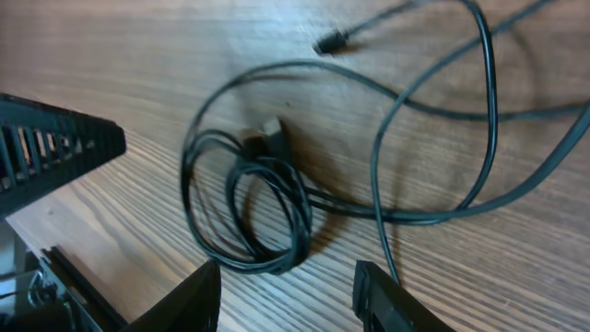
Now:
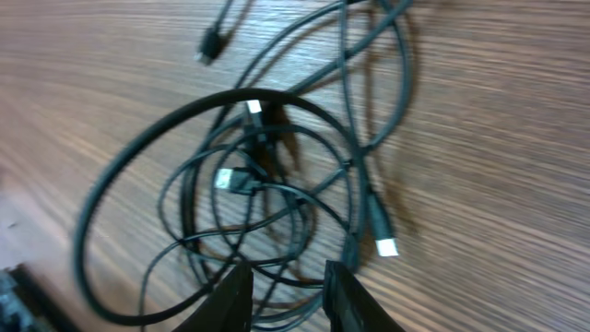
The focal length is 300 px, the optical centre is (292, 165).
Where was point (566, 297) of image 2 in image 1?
[457, 232]
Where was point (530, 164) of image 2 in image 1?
[432, 138]
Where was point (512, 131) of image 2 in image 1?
[420, 115]
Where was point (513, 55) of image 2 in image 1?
[419, 62]
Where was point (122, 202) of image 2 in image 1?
[143, 186]
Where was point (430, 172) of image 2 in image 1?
[369, 148]
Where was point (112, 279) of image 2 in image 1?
[133, 253]
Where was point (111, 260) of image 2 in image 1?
[132, 236]
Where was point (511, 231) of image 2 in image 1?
[422, 187]
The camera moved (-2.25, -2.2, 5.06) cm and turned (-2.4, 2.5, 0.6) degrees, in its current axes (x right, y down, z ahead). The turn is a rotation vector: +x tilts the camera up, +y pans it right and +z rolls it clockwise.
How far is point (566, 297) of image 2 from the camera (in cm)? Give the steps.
In image 1: (457, 232)
Lens distortion: small
With the camera's turn undone = (457, 232) rotated by (2.4, -2.5, -0.6) degrees = (440, 216)
Disparity in x = 440 - 566 = -126 px
Pixels from centre = 440 - 292 = 148 px
Depth = (focal length · move right - pixels from centre · move ahead) / disparity = (300 · (-2.25) - 148 · 5.06) / (-126) = (-675 - 748.88) / (-126) = -1423.88 / (-126) = 11.3 cm
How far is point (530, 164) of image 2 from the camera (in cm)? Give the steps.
In image 1: (432, 138)
Lens distortion: small
With the camera's turn undone = (432, 138) rotated by (2.4, -2.5, -0.6) degrees = (417, 125)
Disparity in x = 417 - 530 = -113 px
Pixels from centre = 417 - 292 = 125 px
Depth = (focal length · move right - pixels from centre · move ahead) / disparity = (300 · (-2.25) - 125 · 5.06) / (-113) = (-675 - 632.5) / (-113) = -1307.5 / (-113) = 11.6 cm
